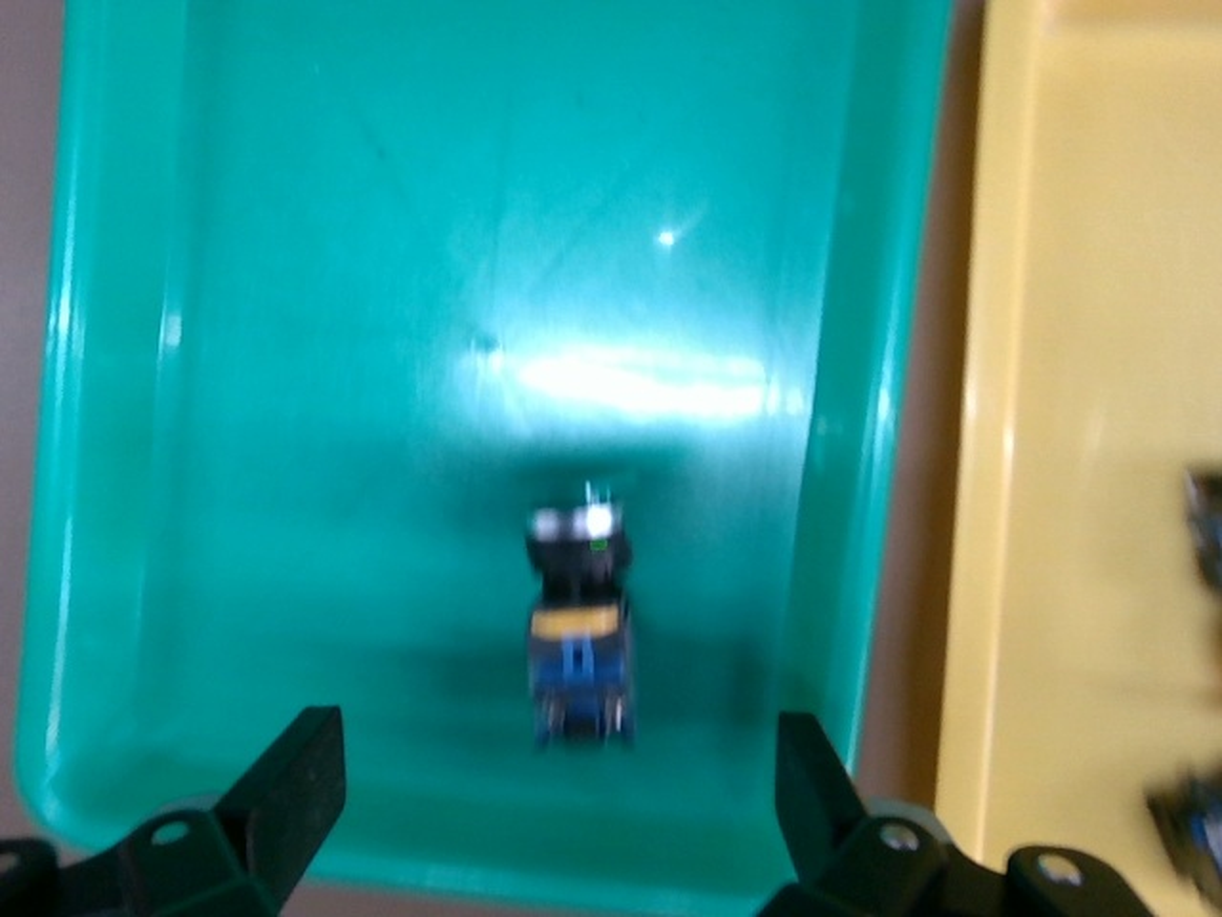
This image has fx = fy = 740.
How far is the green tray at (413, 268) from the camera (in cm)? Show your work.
Physical span: about 24.9 cm
Edge pixels: (42, 405), (889, 464)
Apparent span = sqrt((889 - 42)^2 + (464 - 405)^2) = 849 px
Depth = focal length * physical span / apparent span = 740 * 24.9 / 849 = 21.7 cm
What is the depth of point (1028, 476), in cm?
23.4
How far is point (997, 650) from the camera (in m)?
0.236
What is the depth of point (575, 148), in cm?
23.6
